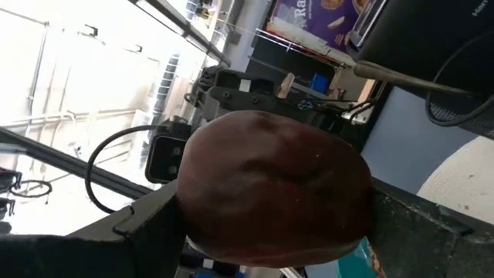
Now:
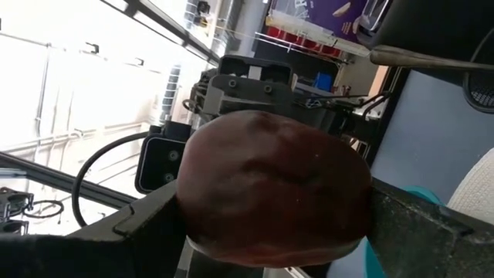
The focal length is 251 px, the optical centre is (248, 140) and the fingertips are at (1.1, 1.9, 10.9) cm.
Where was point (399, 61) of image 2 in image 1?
[377, 75]
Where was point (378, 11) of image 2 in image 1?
[364, 30]
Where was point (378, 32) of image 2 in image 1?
[362, 49]
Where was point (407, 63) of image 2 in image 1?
[384, 78]
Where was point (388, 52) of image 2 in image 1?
[369, 66]
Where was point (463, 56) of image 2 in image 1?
[429, 76]
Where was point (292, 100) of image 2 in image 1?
[284, 101]
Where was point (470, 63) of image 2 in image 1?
[432, 83]
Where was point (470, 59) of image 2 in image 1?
[433, 79]
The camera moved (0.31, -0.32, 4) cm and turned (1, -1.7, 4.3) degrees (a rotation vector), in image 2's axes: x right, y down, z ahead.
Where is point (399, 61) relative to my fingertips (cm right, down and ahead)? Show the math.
In image 1: (377, 75)
Lens distortion: small
With the camera's turn undone = (377, 75) rotated by (-1, 1.7, -4.3) degrees = (381, 69)
Parallax in x = 381 - 399 = -18 px
Pixels from centre = 381 - 248 = 133 px
Depth = (focal length * move right - pixels from centre * move ahead) / parallax = (251 * 0.31 - 133 * 4) / (-18) = (77.81 - 532) / (-18) = -454.19 / (-18) = 25.2 cm
Right of the camera: about 15.3 cm
Down from the camera: about -8.1 cm
From the fingertips = (right, down, depth) - fingertips = (15.3, -8.1, 25.2) - (1.1, 1.9, 10.9) = (14.2, -10.0, 14.3) cm
Is that point where the fingertips would close? no
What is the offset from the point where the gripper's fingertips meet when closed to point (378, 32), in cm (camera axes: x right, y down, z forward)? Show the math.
In image 1: (362, 49)
Lens distortion: small
With the camera's turn undone = (362, 49) rotated by (-1, 1.7, -4.3) degrees = (363, 44)
Parallax in x = 363 - 378 = -15 px
Pixels from centre = 363 - 248 = 115 px
Depth = (focal length * move right - pixels from centre * move ahead) / parallax = (251 * 0.31 - 115 * 4) / (-15) = (77.81 - 460) / (-15) = -382.19 / (-15) = 25.5 cm
Right of the camera: about 13.4 cm
Down from the camera: about -11.1 cm
From the fingertips = (right, down, depth) - fingertips = (13.4, -11.1, 25.5) - (1.1, 1.9, 10.9) = (12.3, -13.0, 14.6) cm
Is that point where the fingertips would close? no
